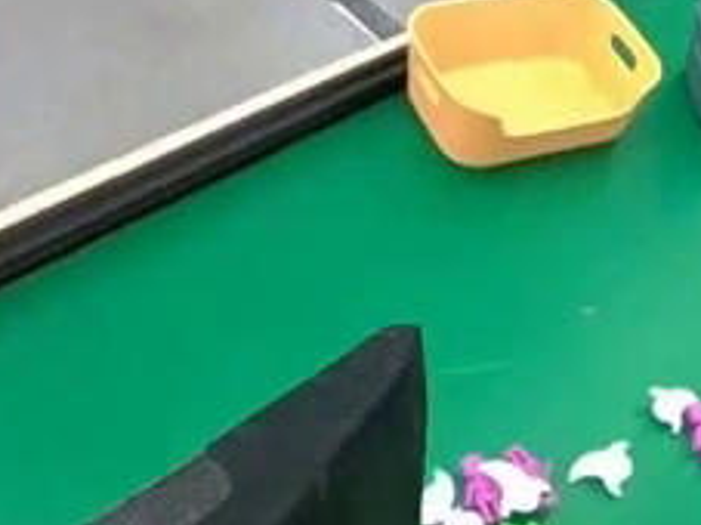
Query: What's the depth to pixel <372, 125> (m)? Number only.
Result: 0.650
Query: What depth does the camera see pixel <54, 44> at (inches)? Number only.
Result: 79.3
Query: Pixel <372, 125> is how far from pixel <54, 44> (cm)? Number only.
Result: 151.6
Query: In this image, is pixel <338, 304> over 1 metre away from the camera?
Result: no
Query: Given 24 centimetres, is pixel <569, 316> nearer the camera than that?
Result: no
